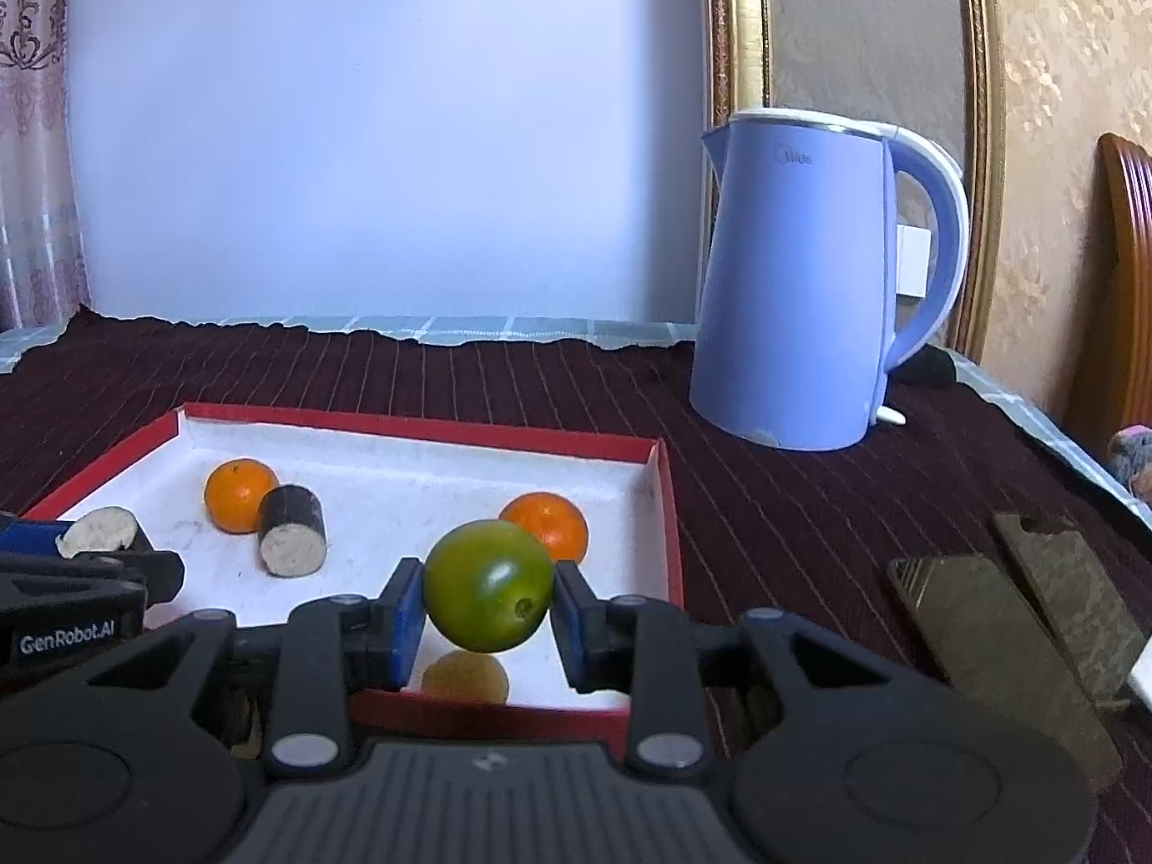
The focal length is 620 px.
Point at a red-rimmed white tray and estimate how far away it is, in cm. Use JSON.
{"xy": [391, 483], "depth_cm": 36.5}
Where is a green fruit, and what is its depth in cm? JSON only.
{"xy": [488, 574], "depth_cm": 12.9}
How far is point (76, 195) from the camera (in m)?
1.05
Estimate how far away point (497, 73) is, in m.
0.79
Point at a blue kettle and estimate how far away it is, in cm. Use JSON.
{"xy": [799, 344], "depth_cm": 38.3}
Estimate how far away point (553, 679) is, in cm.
22.9
